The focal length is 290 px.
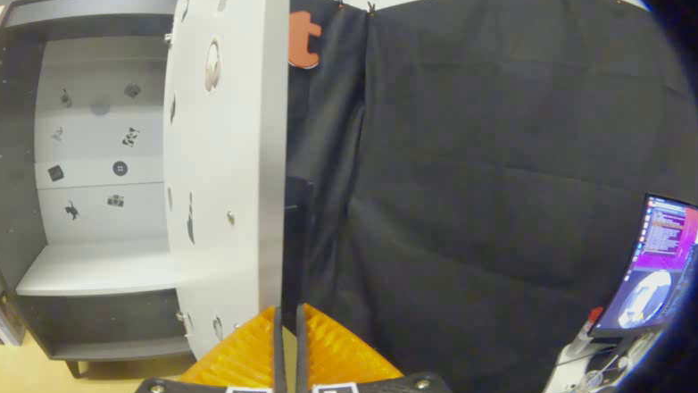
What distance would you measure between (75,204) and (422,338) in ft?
4.184

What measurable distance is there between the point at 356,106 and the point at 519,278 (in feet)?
3.182

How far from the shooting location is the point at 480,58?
78.8cm

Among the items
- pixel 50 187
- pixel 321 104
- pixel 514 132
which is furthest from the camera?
pixel 321 104

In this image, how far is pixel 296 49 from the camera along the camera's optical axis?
1.005 m

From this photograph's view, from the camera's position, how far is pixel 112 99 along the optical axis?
492 mm

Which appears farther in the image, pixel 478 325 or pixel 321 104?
pixel 321 104

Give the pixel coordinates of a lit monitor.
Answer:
(658, 263)

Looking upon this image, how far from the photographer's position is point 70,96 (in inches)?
16.30

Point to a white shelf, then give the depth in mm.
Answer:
[102,268], 425 mm

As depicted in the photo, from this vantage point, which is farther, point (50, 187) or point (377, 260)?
point (377, 260)

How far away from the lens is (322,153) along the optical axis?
1.149 metres

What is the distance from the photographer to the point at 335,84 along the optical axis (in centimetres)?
111.7

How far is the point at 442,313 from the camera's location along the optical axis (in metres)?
0.971

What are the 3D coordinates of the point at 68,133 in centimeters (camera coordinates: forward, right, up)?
(43.4, -64.4, 17.6)

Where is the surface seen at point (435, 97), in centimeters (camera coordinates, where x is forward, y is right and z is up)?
(94.9, 31.6, 38.8)

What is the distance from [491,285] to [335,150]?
83.9 cm

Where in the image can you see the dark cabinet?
[5,157]

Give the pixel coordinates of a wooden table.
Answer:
(13, 388)

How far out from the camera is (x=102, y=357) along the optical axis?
0.355 meters

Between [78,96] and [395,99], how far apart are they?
1047mm
